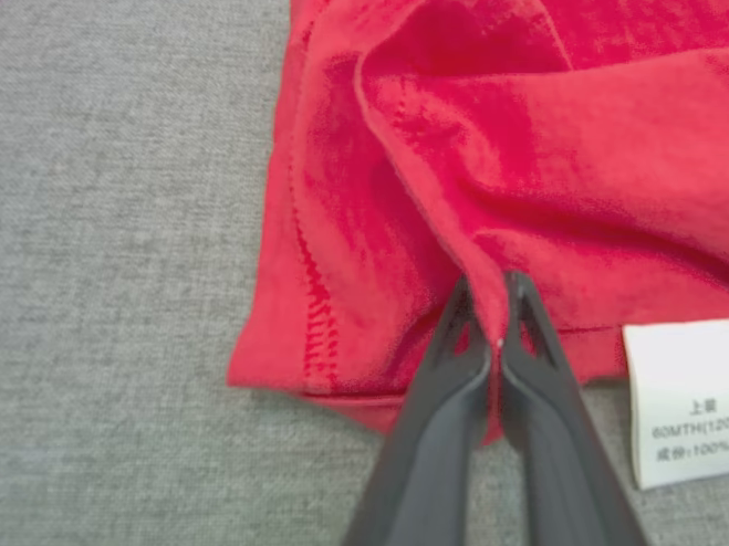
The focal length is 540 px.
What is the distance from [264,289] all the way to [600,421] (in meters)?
0.074

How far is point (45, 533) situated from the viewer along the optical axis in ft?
0.320

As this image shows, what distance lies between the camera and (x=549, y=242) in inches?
4.29

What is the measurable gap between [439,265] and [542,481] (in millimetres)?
51

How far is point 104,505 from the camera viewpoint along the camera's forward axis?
99 mm

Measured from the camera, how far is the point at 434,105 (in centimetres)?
11.8

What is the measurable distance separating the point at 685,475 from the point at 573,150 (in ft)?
0.230

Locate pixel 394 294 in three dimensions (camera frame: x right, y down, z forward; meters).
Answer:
(0.006, 0.004, 0.106)

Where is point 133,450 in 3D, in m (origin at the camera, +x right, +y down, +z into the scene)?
(-0.040, 0.031, 0.103)

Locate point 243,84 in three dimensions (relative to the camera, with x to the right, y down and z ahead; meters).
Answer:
(-0.031, -0.050, 0.149)

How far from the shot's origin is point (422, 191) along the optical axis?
10.4 cm

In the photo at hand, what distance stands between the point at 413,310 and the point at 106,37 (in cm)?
11.8

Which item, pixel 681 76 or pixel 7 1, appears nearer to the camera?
pixel 681 76

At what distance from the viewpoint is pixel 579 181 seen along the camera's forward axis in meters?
0.107

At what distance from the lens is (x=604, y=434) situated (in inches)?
4.03

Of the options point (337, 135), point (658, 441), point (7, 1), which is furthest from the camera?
point (7, 1)

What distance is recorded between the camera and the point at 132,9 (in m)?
0.165

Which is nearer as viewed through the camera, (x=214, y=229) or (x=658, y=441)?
(x=658, y=441)

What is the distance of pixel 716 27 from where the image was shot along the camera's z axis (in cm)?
13.4

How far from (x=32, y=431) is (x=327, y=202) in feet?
0.216

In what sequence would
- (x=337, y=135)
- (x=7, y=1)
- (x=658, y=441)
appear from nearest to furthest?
(x=658, y=441) → (x=337, y=135) → (x=7, y=1)

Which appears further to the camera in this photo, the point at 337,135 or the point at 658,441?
the point at 337,135
